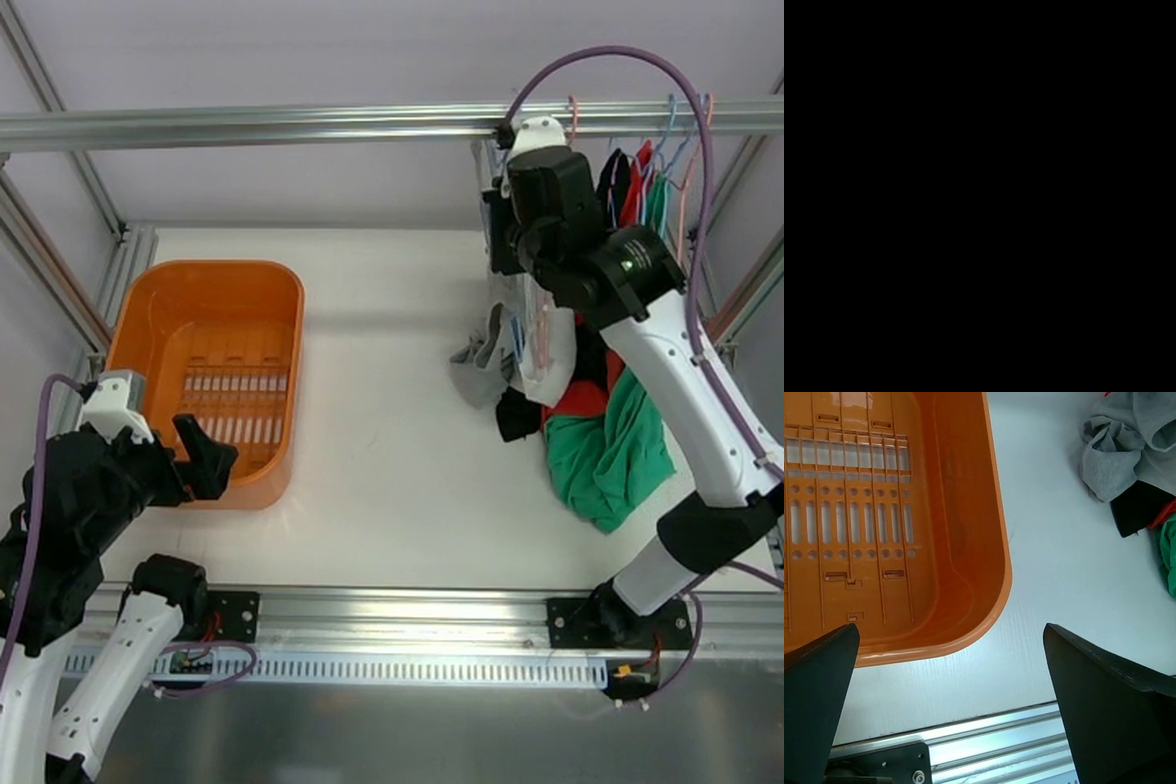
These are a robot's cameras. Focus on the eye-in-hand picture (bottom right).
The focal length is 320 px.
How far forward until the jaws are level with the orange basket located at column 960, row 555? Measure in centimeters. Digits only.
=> 16.0
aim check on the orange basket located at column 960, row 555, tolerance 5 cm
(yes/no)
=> No.
